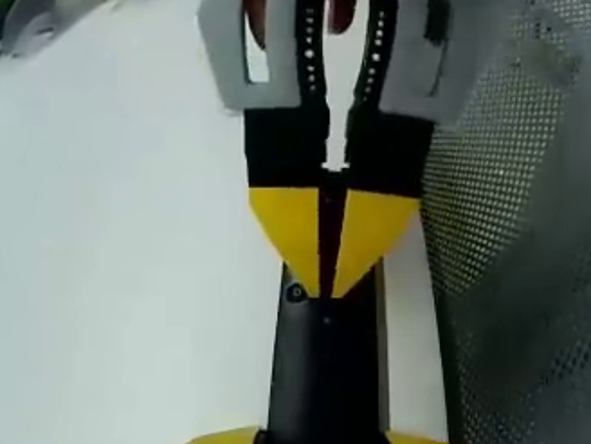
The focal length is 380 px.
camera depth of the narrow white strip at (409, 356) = 5 inches
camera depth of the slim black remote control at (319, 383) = 5 inches
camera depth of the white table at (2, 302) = 6 inches
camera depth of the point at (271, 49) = 4 inches
